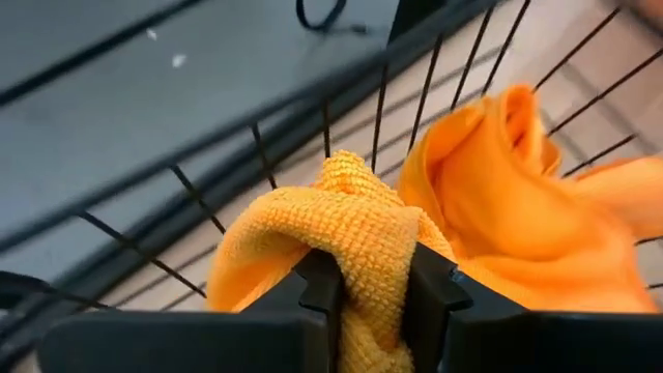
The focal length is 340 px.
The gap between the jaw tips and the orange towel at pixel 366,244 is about 0.034 m.
